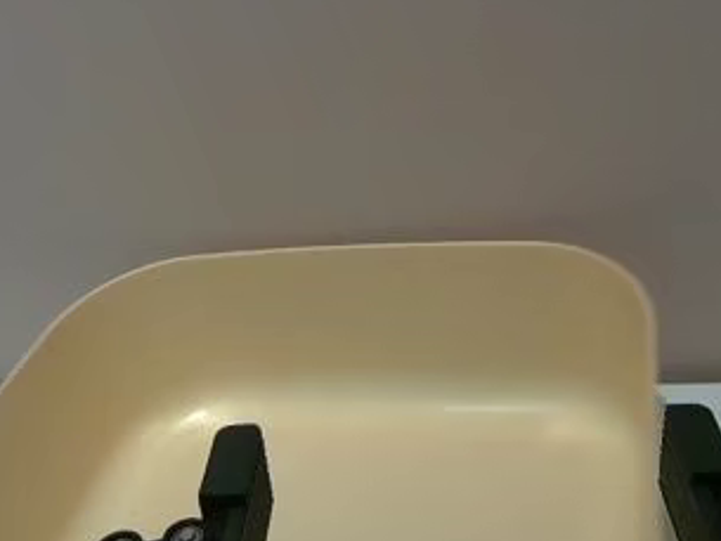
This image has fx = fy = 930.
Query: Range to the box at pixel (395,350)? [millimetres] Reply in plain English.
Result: It's roughly 405 mm from the lens.
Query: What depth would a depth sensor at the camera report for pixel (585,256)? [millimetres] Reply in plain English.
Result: 350 mm from the camera.
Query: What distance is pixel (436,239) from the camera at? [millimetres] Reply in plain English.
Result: Estimated at 382 mm.
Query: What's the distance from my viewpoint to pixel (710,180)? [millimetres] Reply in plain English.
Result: About 335 mm from the camera.
